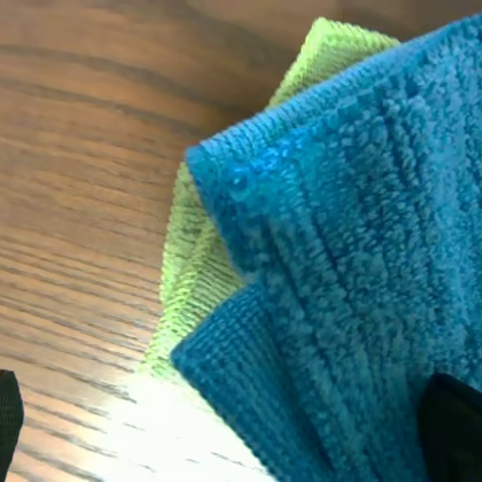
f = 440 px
> Are the gripper fingertips closer than 5 in to the blue cloth at pixel (426, 229)?
yes
